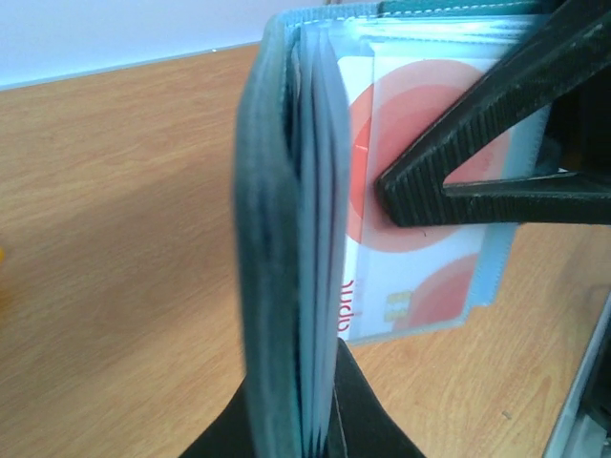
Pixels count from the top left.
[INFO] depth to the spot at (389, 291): 0.119m
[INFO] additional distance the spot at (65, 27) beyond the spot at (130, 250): 0.131m
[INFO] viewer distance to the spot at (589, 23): 0.080m
